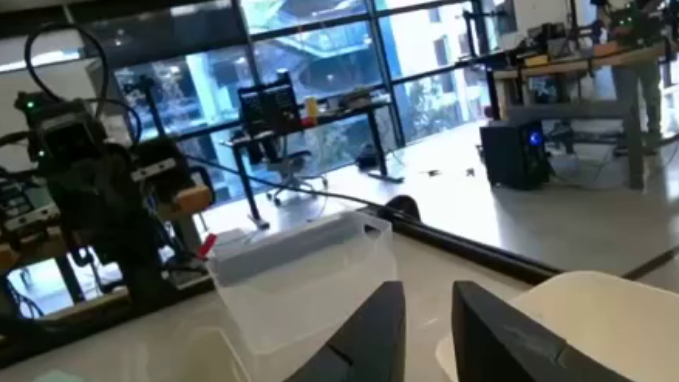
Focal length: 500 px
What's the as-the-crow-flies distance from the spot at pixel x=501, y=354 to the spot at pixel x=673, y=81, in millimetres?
~4052mm.
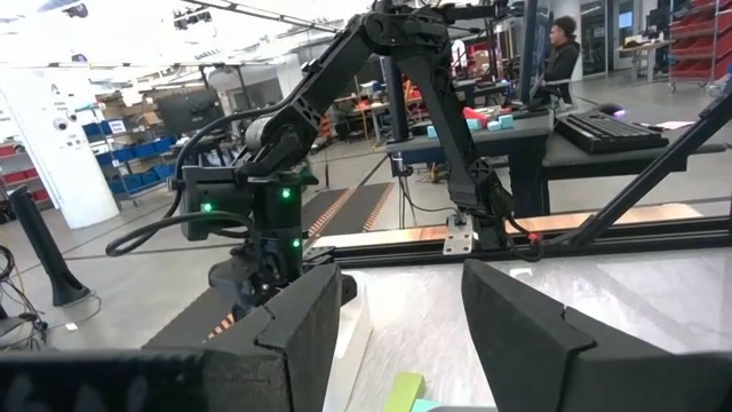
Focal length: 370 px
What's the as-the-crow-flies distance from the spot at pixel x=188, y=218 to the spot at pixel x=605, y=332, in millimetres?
~365mm.
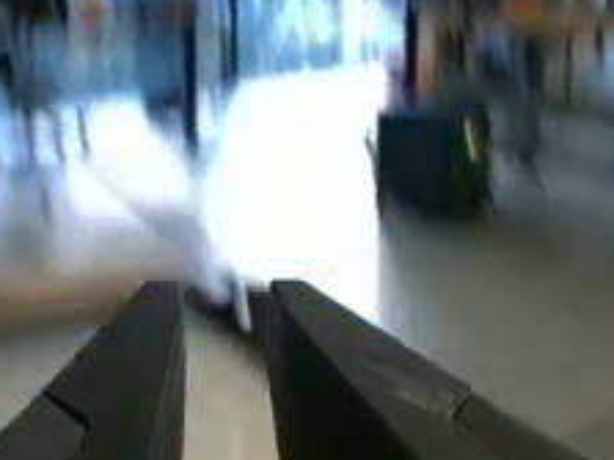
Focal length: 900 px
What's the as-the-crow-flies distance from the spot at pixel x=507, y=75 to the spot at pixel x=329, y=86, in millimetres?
~1296mm.
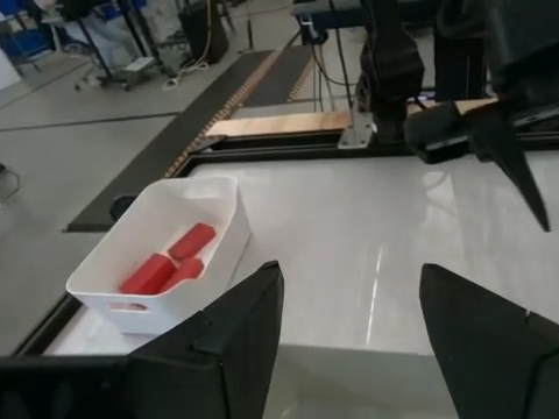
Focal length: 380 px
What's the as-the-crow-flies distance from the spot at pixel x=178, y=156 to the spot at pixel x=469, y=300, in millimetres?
~2699mm.
